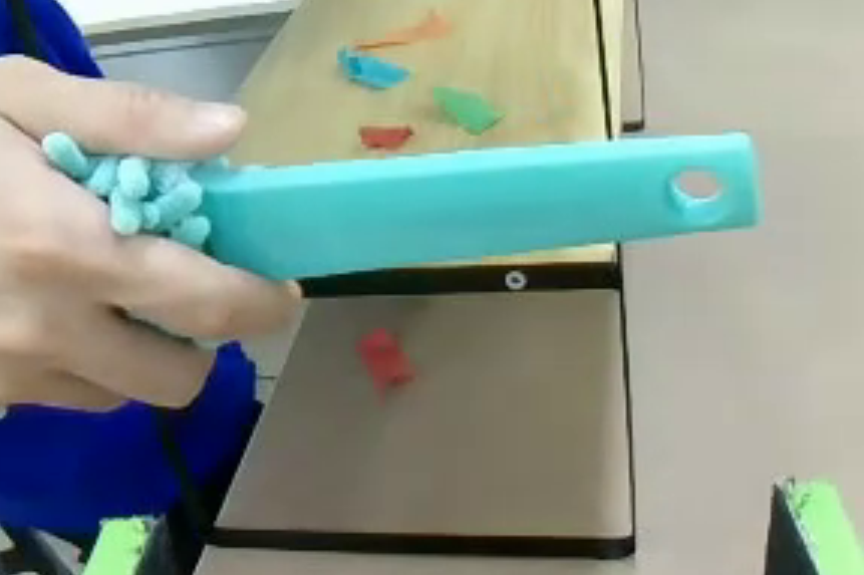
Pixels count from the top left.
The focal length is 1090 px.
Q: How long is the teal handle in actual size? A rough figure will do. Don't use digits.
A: thirteen centimetres
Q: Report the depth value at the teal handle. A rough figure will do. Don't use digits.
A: twenty-six centimetres
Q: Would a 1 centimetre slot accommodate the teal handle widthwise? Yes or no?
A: no
